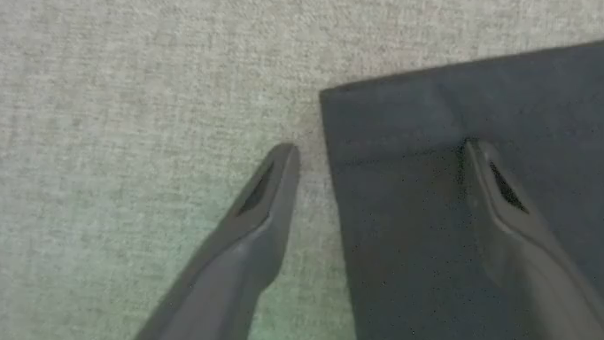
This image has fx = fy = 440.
Prompt: So how far away from us is the surface at [6, 182] in this picture (m)?
Response: Close to 0.136 m.

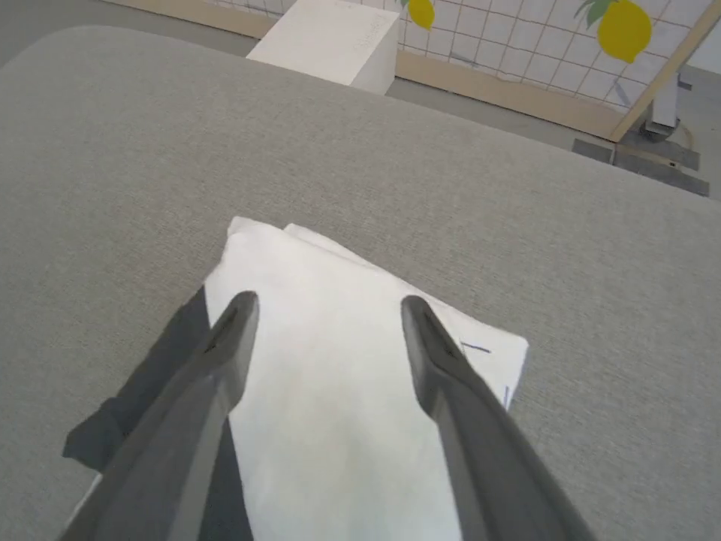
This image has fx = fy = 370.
Prompt: So how far away from us is the surface at [617, 441] in this picture (m)?
Response: Close to 0.199 m.

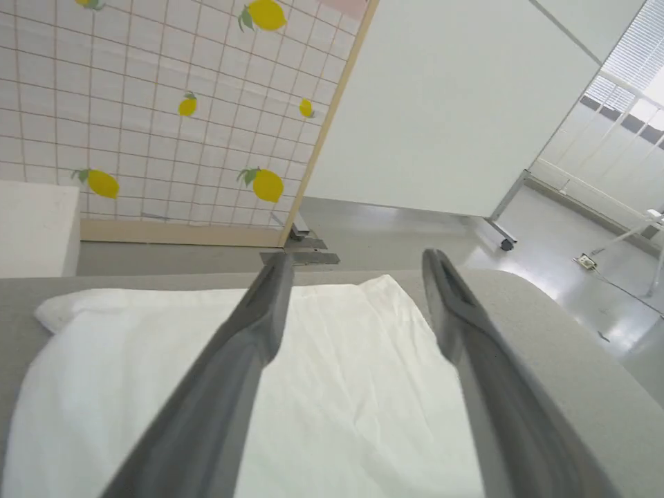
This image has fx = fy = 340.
Prompt: So how far away from us is the surface at [81, 308] in this picture (m)?
Response: Close to 0.264 m.

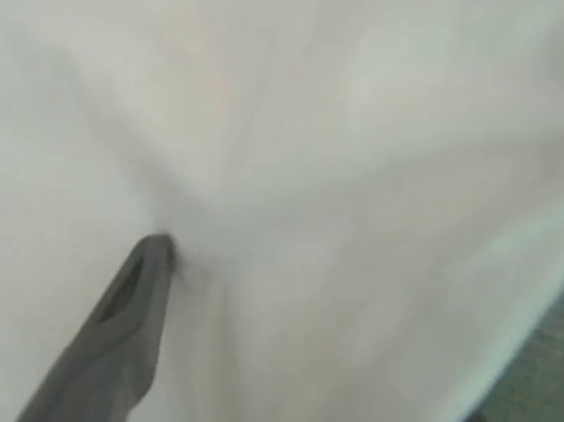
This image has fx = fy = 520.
Prompt: So how far away from us is the surface at [66, 56] in this picture (m)?
Response: Close to 0.124 m.

